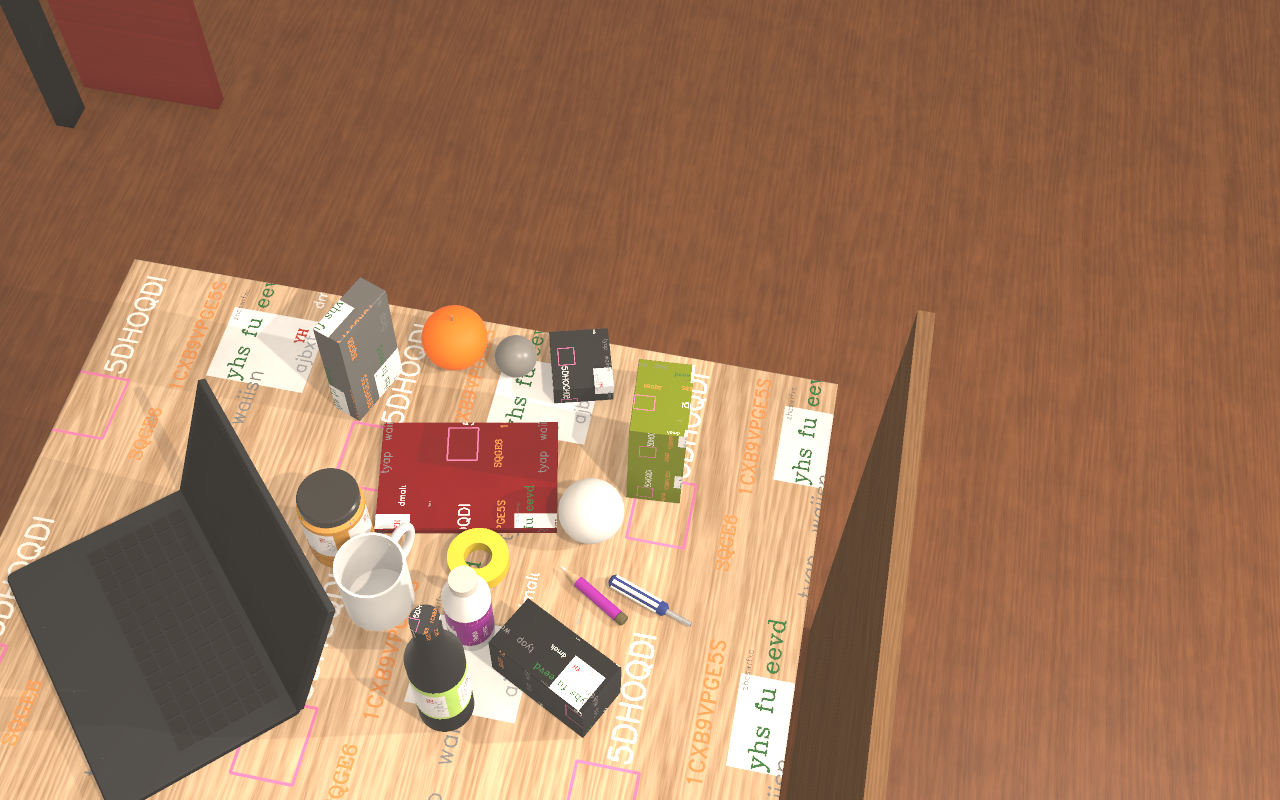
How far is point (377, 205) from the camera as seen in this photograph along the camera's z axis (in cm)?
286.4

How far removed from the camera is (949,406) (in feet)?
8.693

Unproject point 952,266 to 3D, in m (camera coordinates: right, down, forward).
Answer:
(0.624, -0.267, 2.824)

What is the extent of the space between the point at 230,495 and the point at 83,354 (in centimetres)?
132.1

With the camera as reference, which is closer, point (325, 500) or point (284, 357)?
point (325, 500)

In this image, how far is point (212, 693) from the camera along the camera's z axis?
4.917ft

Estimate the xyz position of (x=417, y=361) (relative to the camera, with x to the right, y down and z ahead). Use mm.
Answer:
(-274, -47, 1742)

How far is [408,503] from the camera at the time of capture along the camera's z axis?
162.7 cm

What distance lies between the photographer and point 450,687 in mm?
1399

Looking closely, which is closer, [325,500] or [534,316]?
[325,500]

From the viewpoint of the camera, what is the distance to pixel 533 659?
4.805 ft

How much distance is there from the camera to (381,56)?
10.115 ft

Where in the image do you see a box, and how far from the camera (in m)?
(555, 667), 1.461 m

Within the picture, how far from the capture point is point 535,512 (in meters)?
1.626

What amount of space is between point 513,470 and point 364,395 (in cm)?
19.9

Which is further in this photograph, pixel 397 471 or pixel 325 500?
pixel 397 471

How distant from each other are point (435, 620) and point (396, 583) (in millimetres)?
185

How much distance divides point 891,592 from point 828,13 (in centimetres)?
207.6
